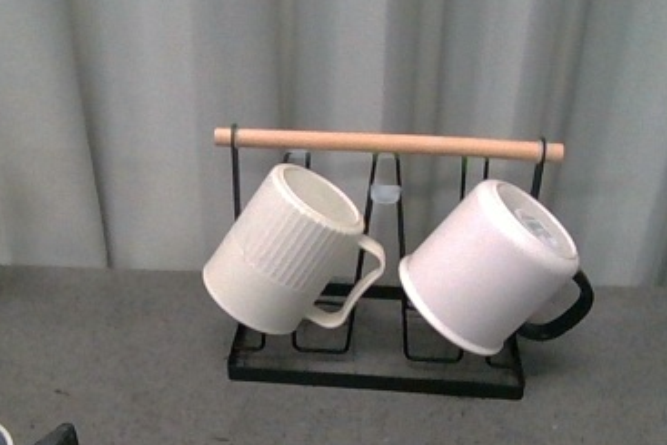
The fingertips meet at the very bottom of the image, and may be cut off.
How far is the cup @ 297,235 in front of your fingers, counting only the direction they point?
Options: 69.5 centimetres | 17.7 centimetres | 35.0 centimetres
35.0 centimetres
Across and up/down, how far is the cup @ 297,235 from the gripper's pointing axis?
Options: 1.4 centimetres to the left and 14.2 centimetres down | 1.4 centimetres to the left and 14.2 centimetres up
1.4 centimetres to the left and 14.2 centimetres down
